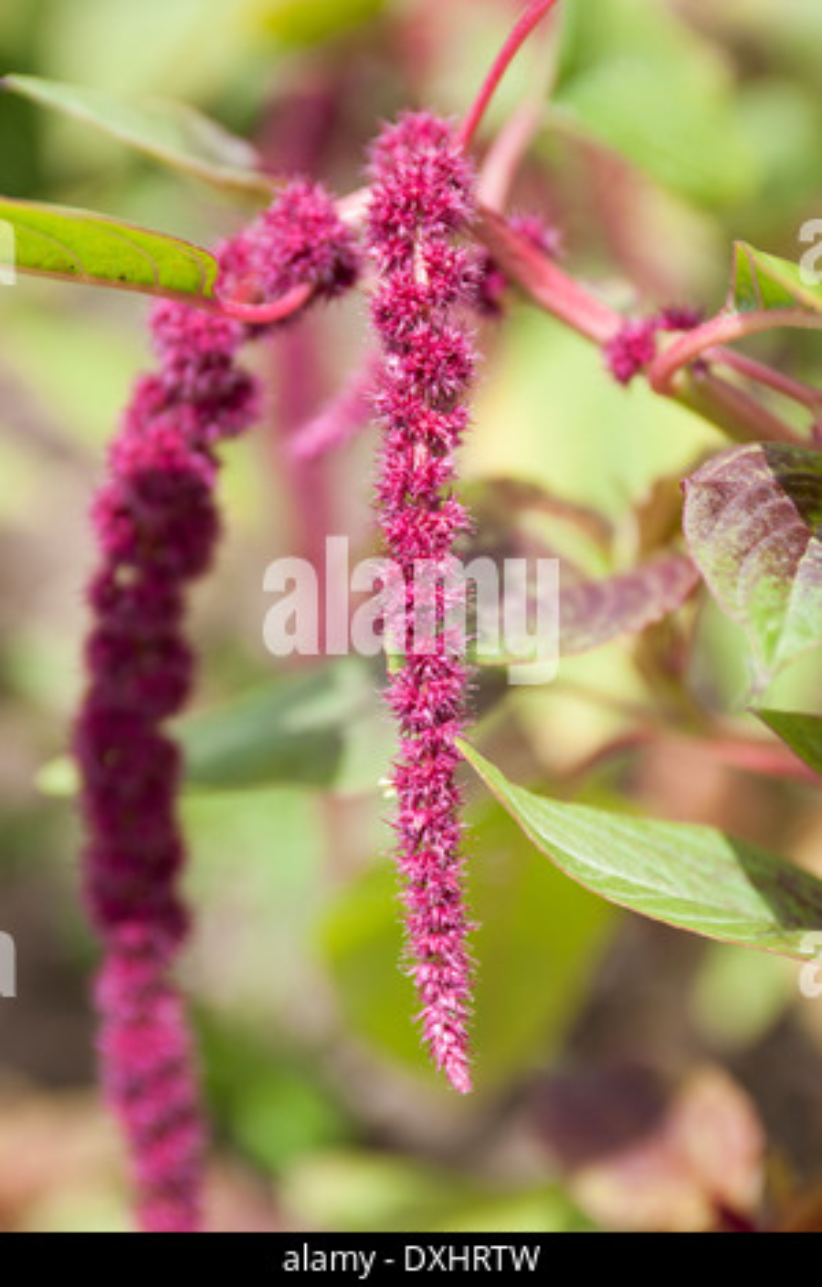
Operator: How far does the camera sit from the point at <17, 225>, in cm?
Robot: Approx. 43.2 centimetres.
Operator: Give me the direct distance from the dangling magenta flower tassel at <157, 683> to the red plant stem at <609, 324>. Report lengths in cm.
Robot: Approx. 13.1 centimetres.
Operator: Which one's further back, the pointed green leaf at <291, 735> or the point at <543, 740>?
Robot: The point at <543, 740>.
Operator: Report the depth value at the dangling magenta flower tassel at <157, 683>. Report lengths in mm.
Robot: Approx. 536 millimetres.
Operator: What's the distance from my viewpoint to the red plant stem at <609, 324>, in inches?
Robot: Approx. 19.3 inches.
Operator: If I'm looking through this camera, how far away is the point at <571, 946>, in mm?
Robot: Approx. 691 millimetres.
